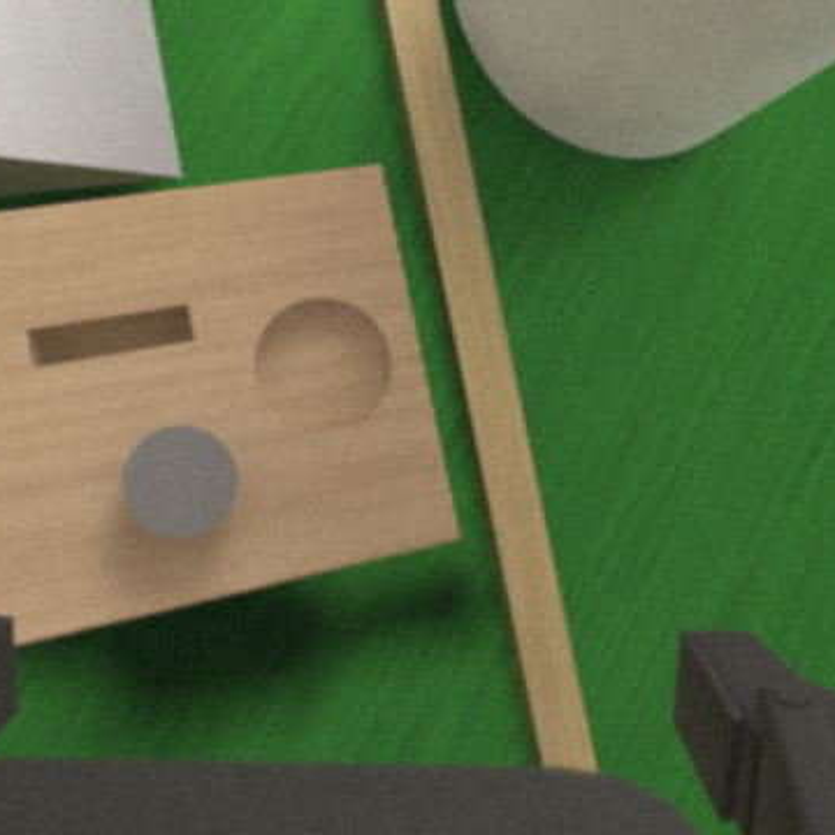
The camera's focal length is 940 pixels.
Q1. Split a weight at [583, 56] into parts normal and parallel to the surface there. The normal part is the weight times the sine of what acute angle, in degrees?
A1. 2°

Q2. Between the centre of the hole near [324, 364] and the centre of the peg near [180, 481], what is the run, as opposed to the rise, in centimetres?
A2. 3.2 cm

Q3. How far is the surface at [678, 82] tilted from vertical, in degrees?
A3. 2°

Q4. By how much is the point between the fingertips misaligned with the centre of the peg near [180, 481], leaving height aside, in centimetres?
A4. 3.6 cm

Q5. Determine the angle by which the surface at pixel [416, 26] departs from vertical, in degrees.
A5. 90°

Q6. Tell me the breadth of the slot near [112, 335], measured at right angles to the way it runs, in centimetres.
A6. 0.6 cm

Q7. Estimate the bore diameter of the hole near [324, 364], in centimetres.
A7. 2.4 cm

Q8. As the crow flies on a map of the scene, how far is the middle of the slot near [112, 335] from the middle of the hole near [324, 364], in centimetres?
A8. 3.6 cm

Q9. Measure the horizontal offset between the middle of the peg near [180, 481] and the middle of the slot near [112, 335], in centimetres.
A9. 2.7 cm

